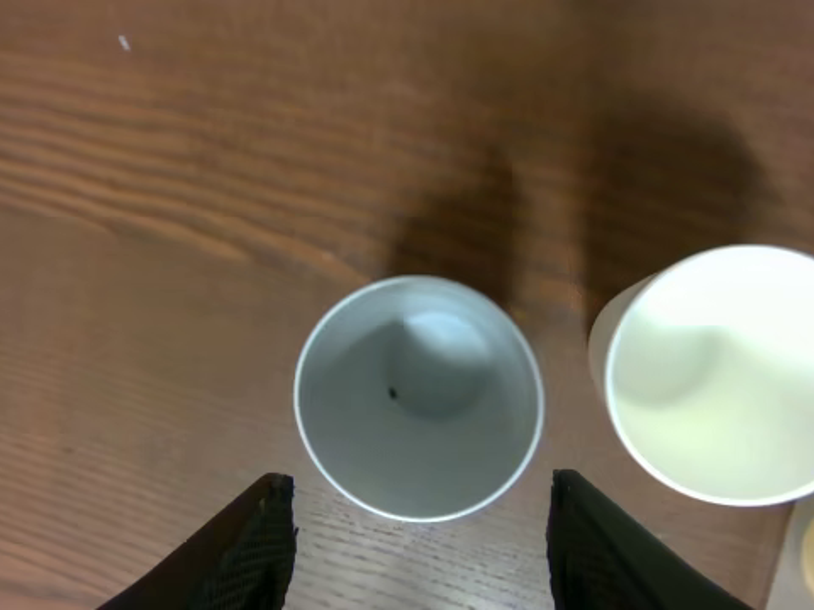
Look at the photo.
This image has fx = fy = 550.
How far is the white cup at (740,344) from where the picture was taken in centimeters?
22.6 centimetres.
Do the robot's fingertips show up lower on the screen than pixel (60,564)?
No.
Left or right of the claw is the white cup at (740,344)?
Right.
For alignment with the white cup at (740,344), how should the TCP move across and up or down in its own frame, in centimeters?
Right: 13.7 centimetres, down: 4.1 centimetres.
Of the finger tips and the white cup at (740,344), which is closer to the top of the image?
The white cup at (740,344).
